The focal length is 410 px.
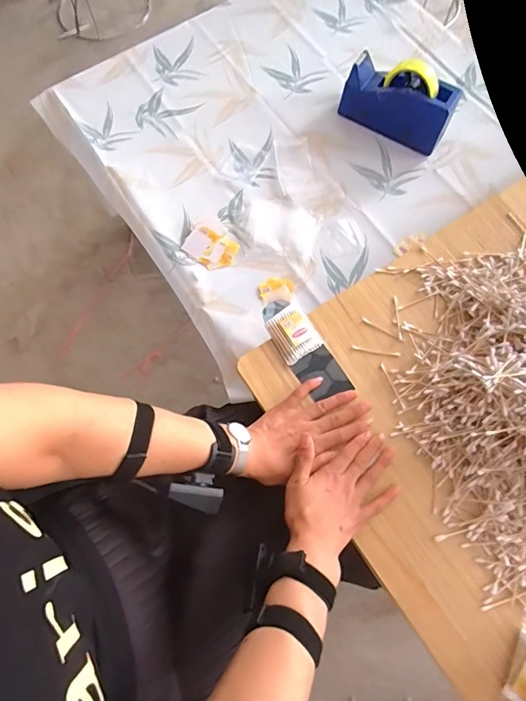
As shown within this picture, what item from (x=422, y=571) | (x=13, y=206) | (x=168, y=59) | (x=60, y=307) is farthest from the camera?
(x=13, y=206)

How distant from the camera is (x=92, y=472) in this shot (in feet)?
1.225

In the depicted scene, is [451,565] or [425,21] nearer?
[451,565]

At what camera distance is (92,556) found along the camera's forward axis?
0.385 metres

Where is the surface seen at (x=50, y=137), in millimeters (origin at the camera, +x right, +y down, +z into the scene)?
(-719, -721, 1370)

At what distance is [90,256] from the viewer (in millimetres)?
1233

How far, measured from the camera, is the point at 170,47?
0.864 m

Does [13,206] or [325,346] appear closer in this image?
[325,346]

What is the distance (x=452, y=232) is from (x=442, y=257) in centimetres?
6.9

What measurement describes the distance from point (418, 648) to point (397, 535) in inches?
24.73

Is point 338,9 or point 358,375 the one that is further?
point 338,9

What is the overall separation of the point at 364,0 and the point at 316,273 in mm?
691

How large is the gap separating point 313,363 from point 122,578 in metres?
0.353

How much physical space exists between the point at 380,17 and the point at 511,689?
1.213 m

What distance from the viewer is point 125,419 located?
376mm

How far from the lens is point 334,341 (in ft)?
1.989

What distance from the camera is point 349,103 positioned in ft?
2.514

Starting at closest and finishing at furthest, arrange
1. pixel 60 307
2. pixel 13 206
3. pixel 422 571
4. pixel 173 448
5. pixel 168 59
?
pixel 173 448
pixel 422 571
pixel 168 59
pixel 60 307
pixel 13 206

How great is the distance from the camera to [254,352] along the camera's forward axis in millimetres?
592

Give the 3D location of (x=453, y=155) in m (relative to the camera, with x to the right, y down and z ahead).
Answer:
(0.371, -0.379, 0.788)

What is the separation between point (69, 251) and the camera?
126.5 centimetres

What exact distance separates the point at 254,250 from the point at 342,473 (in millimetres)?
406

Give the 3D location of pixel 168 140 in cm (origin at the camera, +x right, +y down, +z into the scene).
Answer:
(-18.4, -41.2, 79.5)
